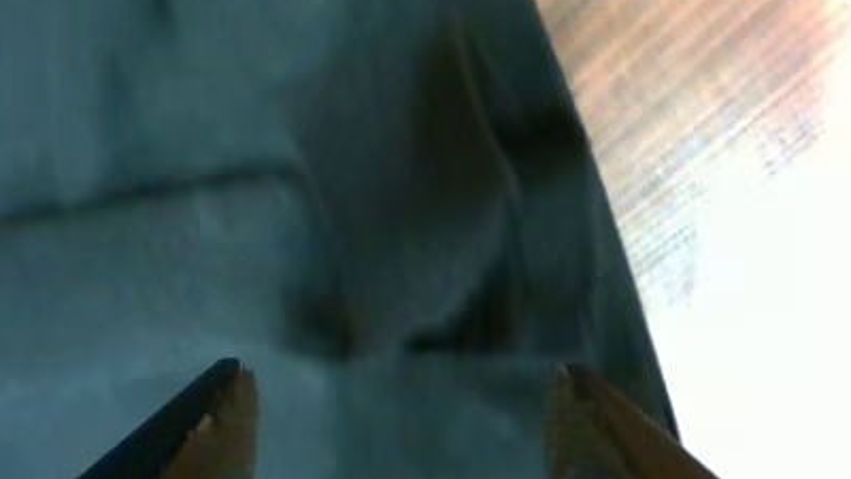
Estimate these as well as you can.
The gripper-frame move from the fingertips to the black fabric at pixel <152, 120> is 52 millimetres to the left, 15 millimetres up and 63 millimetres forward.
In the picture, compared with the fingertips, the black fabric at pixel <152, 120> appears higher.
